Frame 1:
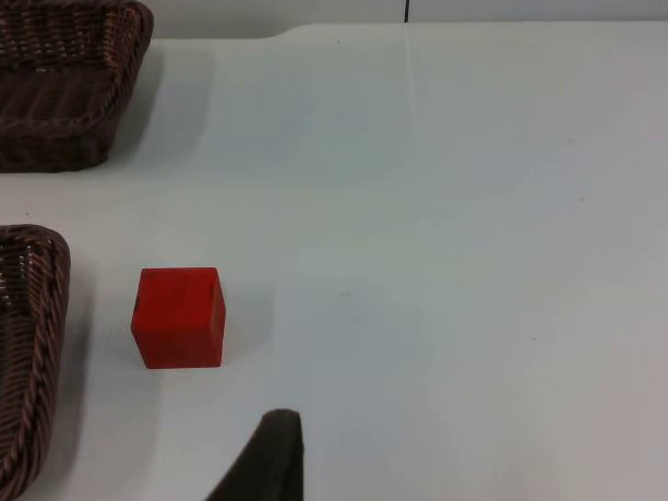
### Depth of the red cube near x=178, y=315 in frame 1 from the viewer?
0.407 meters

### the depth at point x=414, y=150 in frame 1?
0.591 meters

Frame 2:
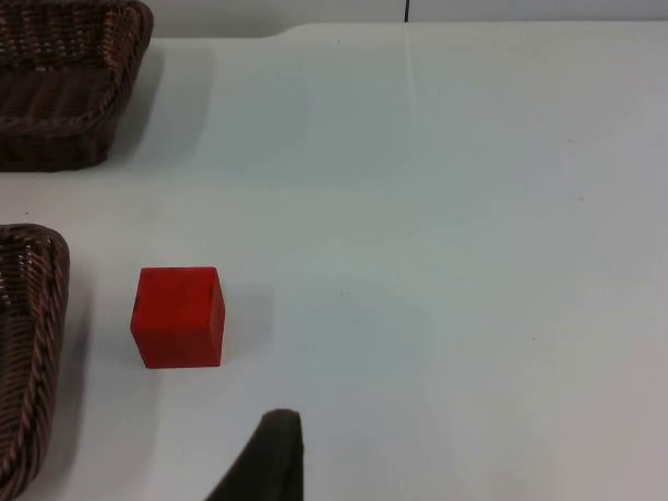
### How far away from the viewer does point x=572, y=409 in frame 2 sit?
0.418 meters

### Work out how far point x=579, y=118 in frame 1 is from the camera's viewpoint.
0.618 meters

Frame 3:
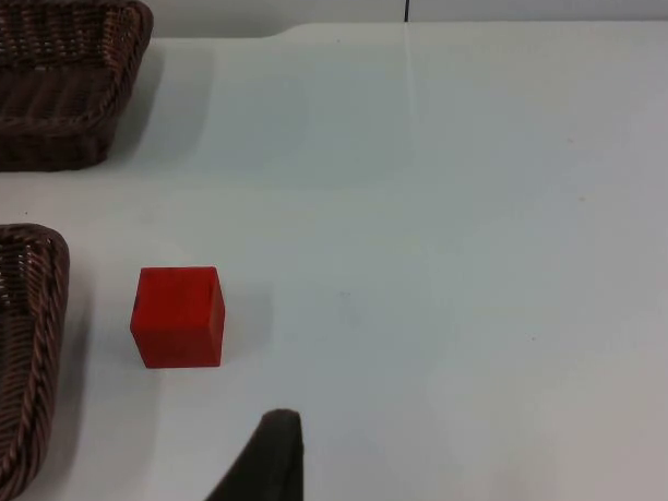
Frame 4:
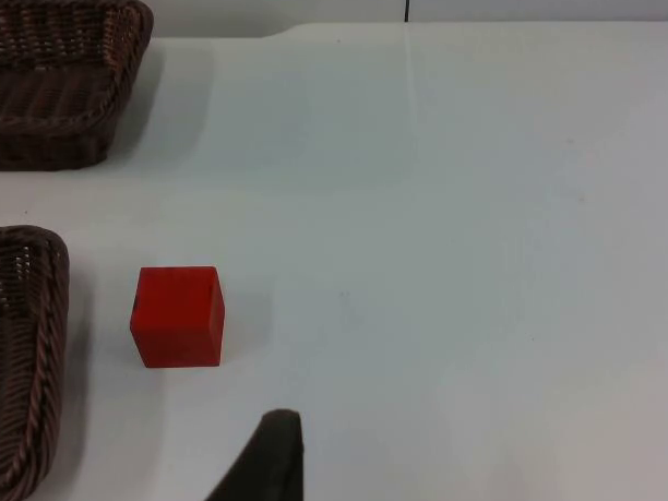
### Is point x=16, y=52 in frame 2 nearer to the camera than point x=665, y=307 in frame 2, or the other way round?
point x=665, y=307 in frame 2

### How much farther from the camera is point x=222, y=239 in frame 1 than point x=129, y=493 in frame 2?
0.137 meters

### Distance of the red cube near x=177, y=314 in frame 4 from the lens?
0.404 meters

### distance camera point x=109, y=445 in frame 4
0.403 meters

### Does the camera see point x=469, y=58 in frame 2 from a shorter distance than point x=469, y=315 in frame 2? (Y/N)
N

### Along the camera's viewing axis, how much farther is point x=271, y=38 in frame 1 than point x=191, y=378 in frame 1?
0.278 meters

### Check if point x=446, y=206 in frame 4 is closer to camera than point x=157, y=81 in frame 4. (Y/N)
Y

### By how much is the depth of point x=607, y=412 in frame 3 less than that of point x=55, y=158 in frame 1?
0.139 meters

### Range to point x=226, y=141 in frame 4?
0.598 meters

